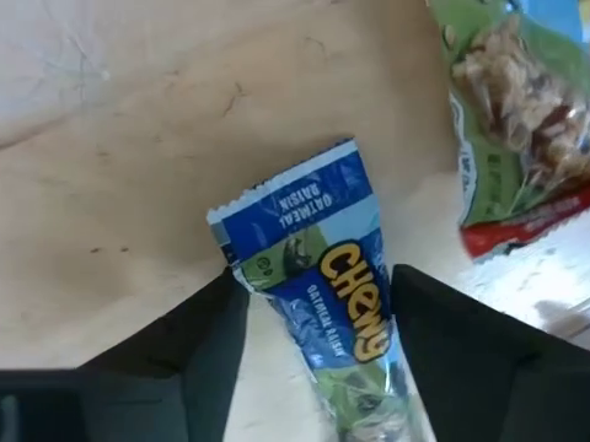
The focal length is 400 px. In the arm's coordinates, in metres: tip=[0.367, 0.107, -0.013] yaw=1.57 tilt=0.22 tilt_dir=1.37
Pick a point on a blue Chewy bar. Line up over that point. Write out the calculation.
Blue Chewy bar: pixel (317, 295)
Going straight down, the gripper lands at: (328, 285)
Error right in the picture ≈ -0.009 m
Error up in the picture ≈ 0.011 m (measured parallel to the ground, though from here the point appears below the landing spot)
Picture right, in the arm's axes = (cos(yaw), sin(yaw)) = (cos(1.57), sin(1.57)) = (0.001, 1.000)
Picture up, in the arm's axes = (-sin(yaw), cos(yaw)) = (-1.000, 0.001)
Move = error right × picture right + error up × picture up = -0.009 × (0.001, 1.000) + 0.011 × (-1.000, 0.001) = (-0.011, -0.009) m
Goal = tip + move = (0.367, 0.107) + (-0.011, -0.009) = (0.356, 0.098) m
Length of the move = √((-0.011)² + (-0.009)²) = 0.014 m
Lined up already (within 0.02 m)? 0.014 < 0.02, so yes
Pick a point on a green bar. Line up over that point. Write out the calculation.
Green bar: pixel (525, 135)
Going straight down, the gripper lands at: (328, 285)
Error right in the picture ≈ 0.035 m
Error up in the picture ≈ 0.043 m
Picture right, in the arm's axes = (cos(yaw), sin(yaw)) = (cos(1.57), sin(1.57)) = (0.001, 1.000)
Picture up, in the arm's axes = (-sin(yaw), cos(yaw)) = (-1.000, 0.001)
Move = error right × picture right + error up × picture up = 0.035 × (0.001, 1.000) + 0.043 × (-1.000, 0.001) = (-0.043, 0.035) m
Goal = tip + move = (0.367, 0.107) + (-0.043, 0.035) = (0.324, 0.142) m
Length of the move = √((-0.043)² + 0.035²) = 0.055 m
Lined up already (within 0.02 m)? 0.055 ≥ 0.02, so no
